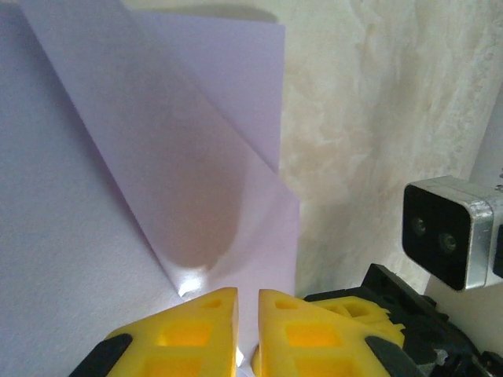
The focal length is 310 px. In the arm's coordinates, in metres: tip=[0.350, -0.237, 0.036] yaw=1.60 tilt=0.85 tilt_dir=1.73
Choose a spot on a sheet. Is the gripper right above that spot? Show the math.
Sheet: pixel (119, 197)
Going straight down, the gripper lands at: (204, 276)
Error right in the image ≈ -0.026 m
Error up in the image ≈ 0.037 m
Image right, in the arm's axes = (cos(yaw), sin(yaw)) = (cos(1.60), sin(1.60)) = (-0.029, 1.000)
Image up, in the arm's axes = (-sin(yaw), cos(yaw)) = (-1.000, -0.029)
Move = error right × image right + error up × image up = -0.026 × (-0.029, 1.000) + 0.037 × (-1.000, -0.029) = (-0.036, -0.027) m
New position = tip + move = (0.350, -0.237) + (-0.036, -0.027) = (0.314, -0.264) m
Length of the move = √((-0.036)² + (-0.027)²) = 0.045 m
Lined up (within 0.02 m)? 0.045 ≥ 0.02, so no
